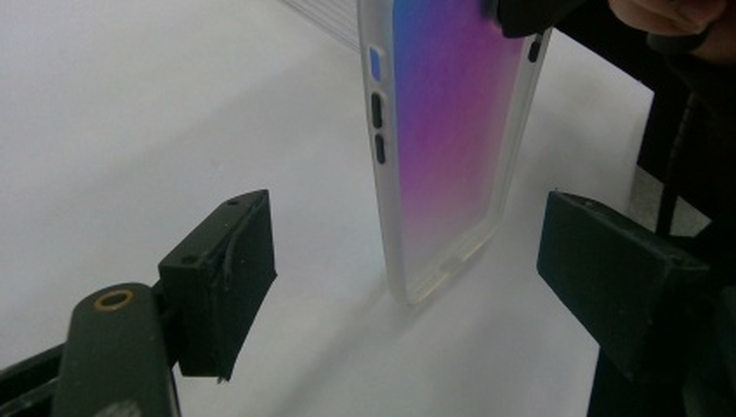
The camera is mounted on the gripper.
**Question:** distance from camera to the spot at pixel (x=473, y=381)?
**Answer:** 19.6 cm

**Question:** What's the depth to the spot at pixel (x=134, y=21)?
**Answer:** 25.6 cm

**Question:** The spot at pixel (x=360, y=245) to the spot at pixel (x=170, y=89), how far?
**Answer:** 15.4 cm

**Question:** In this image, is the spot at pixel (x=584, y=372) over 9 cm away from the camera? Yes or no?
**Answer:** Yes

